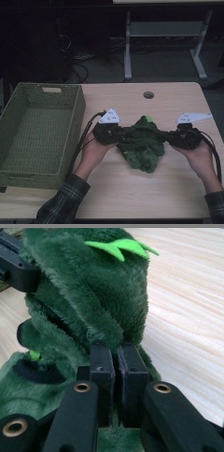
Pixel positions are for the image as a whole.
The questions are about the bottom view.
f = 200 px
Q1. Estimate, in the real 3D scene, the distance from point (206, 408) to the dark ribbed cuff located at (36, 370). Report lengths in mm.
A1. About 148 mm.

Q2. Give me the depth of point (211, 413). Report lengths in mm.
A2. About 183 mm.

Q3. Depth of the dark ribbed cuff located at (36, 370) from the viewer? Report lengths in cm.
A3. About 14.6 cm.

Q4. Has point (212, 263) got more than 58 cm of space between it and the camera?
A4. No.

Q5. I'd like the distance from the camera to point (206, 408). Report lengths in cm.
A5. About 18.5 cm.

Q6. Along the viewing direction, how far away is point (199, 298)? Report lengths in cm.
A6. About 27.2 cm.

